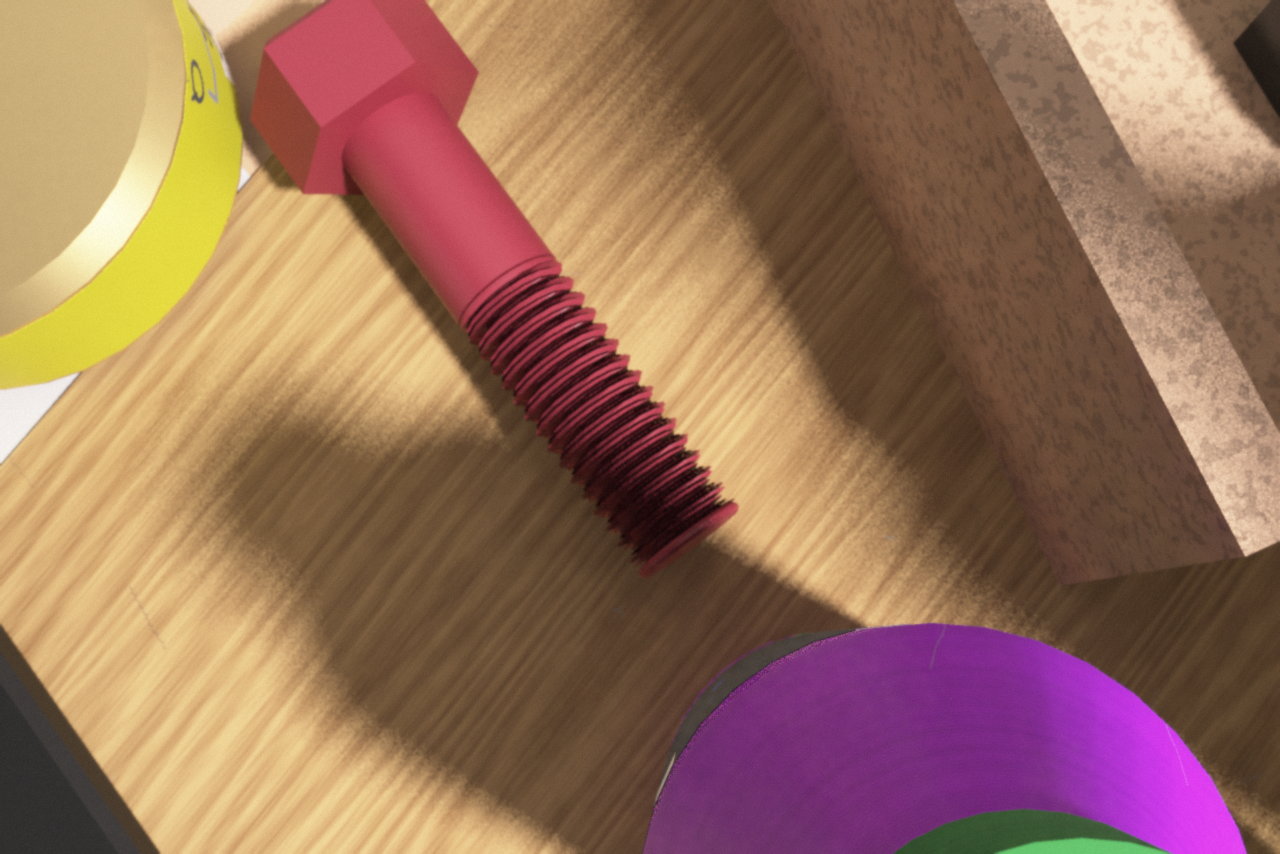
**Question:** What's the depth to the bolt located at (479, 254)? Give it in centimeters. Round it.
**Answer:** 21 cm

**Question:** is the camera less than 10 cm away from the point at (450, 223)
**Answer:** No

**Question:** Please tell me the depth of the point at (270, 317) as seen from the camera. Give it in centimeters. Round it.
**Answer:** 23 cm

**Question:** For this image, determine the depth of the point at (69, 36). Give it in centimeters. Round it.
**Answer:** 20 cm

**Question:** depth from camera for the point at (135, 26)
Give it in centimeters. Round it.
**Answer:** 20 cm

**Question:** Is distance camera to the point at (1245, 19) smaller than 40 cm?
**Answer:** Yes

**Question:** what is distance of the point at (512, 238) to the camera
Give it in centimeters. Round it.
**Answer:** 21 cm

